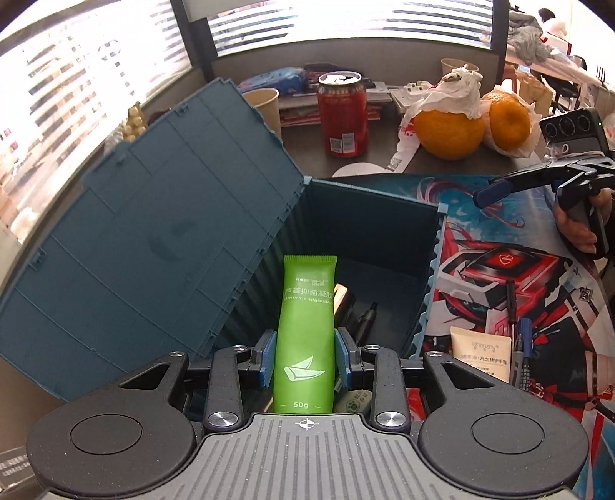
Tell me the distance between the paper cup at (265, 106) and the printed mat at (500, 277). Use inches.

14.1 in.

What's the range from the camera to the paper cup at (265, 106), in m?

0.347 m.

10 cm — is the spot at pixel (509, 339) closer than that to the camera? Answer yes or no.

No.

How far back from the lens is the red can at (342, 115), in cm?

33.2 cm.

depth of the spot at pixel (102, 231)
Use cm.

10.8 cm.

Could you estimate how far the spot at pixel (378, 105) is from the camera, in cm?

43.6 cm.

